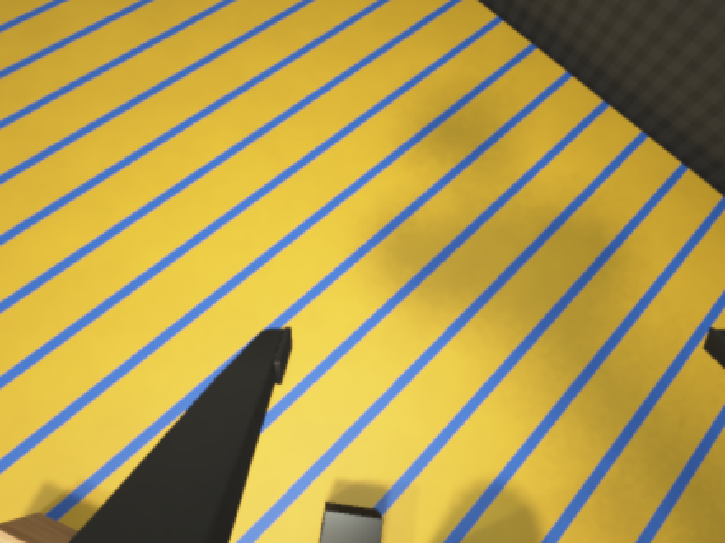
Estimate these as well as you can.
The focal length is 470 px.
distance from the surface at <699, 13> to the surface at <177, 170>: 49.9cm
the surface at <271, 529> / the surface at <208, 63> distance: 43.4cm
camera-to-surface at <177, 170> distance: 43.8cm
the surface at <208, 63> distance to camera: 47.9cm
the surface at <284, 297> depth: 40.8cm
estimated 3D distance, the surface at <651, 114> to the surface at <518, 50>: 16.4cm
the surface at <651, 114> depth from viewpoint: 49.3cm
